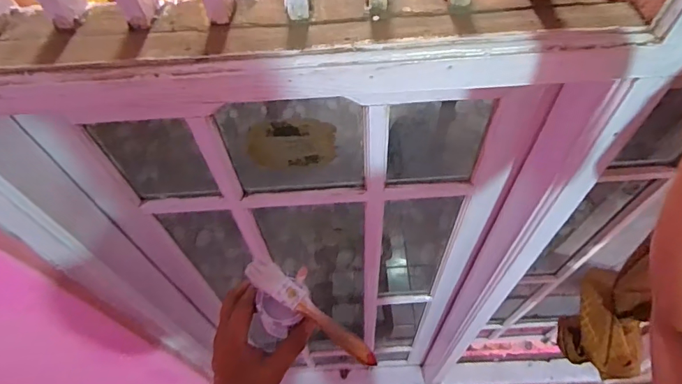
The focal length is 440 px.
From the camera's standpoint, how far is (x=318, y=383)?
1.694m

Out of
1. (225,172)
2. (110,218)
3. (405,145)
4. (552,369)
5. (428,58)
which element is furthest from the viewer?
(552,369)

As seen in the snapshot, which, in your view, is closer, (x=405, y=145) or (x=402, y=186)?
(x=402, y=186)

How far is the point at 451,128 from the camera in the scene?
84.7 centimetres

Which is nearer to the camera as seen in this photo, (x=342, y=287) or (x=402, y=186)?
(x=402, y=186)

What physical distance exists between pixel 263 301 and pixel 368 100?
0.805ft

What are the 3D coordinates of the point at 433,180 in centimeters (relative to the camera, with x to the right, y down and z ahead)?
(13.4, -1.8, 63.9)

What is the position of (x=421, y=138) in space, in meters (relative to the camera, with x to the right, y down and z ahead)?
(0.162, -0.109, 0.881)

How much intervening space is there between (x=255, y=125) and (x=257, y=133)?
13 millimetres

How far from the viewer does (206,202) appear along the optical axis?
2.375ft

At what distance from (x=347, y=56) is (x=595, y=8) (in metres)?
0.198

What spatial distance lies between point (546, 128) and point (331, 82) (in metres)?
0.302

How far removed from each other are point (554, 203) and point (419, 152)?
378 millimetres

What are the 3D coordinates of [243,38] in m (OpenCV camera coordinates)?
(-0.079, -0.126, 0.355)

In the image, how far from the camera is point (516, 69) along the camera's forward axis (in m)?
0.349

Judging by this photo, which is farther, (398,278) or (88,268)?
(398,278)

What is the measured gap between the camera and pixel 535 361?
163.0 centimetres

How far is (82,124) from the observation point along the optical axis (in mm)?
516

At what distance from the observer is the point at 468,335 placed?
997mm

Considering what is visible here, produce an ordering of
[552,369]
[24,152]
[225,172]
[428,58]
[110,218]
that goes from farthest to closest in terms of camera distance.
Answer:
[552,369], [110,218], [225,172], [24,152], [428,58]

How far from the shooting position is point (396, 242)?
241.8 cm

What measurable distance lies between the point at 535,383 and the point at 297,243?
111.0 cm

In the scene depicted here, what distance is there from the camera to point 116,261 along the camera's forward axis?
2.385 ft
